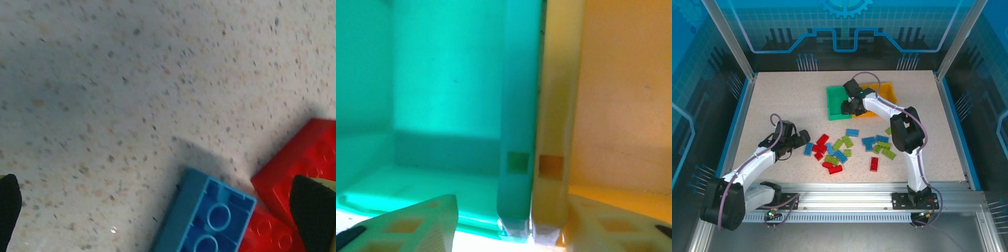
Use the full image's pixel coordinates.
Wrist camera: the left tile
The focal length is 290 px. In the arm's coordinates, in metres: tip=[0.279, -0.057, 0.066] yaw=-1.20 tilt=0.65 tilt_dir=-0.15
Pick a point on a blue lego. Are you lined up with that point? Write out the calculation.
Blue lego: pixel (206, 222)
Spot straight below the gripper: (116, 161)
Offset right in the image ≈ 0.040 m
Offset up in the image ≈ -0.027 m
Image right, in the arm's axes = (cos(yaw), sin(yaw)) = (cos(-1.20), sin(-1.20)) = (0.362, -0.932)
Image up, in the arm's axes = (-sin(yaw), cos(yaw)) = (0.932, 0.362)
Move = offset right · image right + offset up · image up = 0.040 · (0.362, -0.932) + (-0.027) · (0.932, 0.362) = (-0.011, -0.047) m
New position = tip + move = (0.279, -0.057) + (-0.011, -0.047) = (0.268, -0.104) m
Length of the move = √((-0.011)² + (-0.047)²) = 0.048 m
Lined up (within 0.02 m)? 0.048 ≥ 0.02, so no
